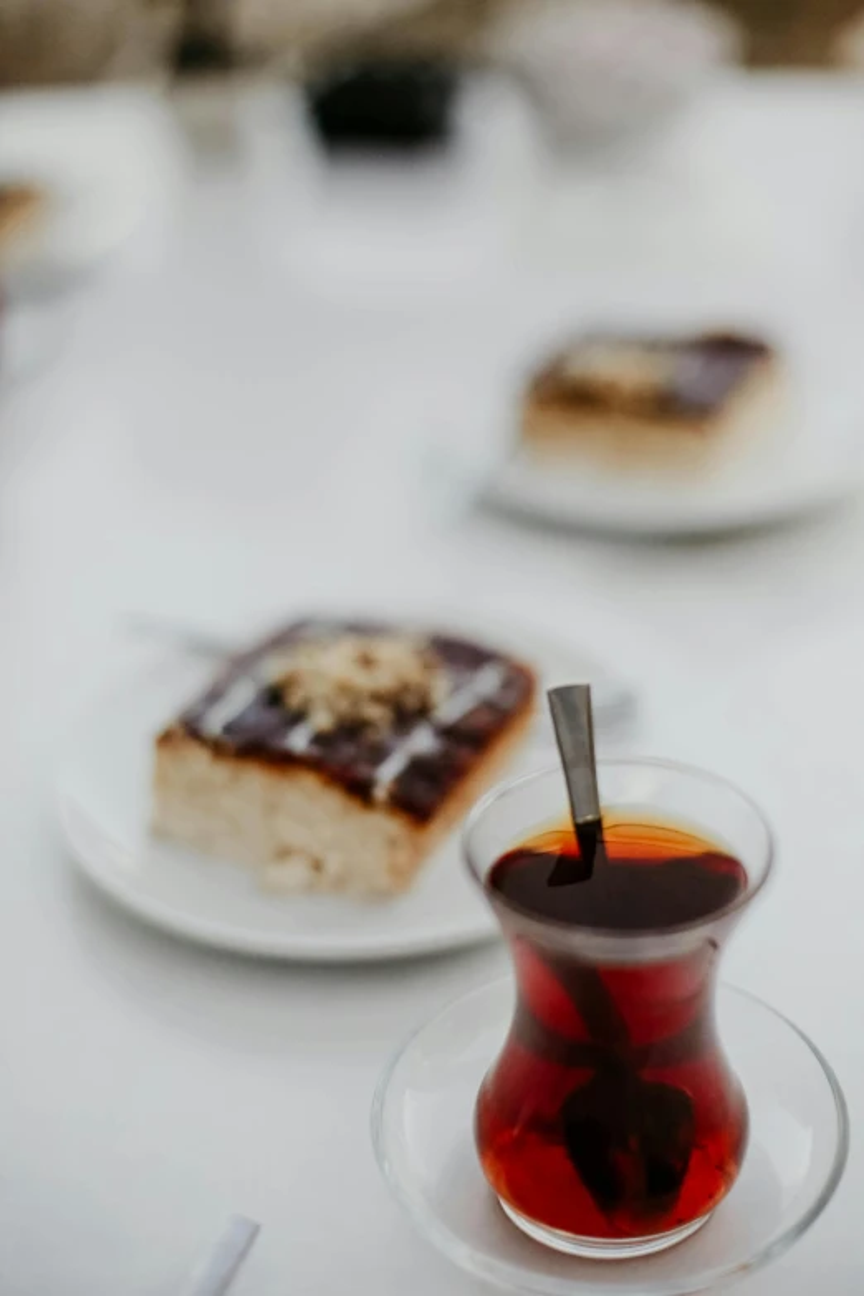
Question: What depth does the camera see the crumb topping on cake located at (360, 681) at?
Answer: Measured from the camera, the crumb topping on cake located at (360, 681) is 672 millimeters away.

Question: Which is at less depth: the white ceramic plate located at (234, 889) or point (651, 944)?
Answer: Measured from the camera, the closer of the white ceramic plate located at (234, 889) and point (651, 944) is point (651, 944).

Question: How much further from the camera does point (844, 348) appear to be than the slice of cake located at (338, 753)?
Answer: Subtracting the depth of the slice of cake located at (338, 753) from that of point (844, 348) gives 343 millimeters.

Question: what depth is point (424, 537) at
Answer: From where the picture was taken, point (424, 537) is about 871 millimeters away.

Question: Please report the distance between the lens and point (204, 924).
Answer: The camera sees point (204, 924) at a depth of 623 millimeters.

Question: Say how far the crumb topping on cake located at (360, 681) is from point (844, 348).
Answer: Straight-line distance, the crumb topping on cake located at (360, 681) to point (844, 348): 398 millimeters.

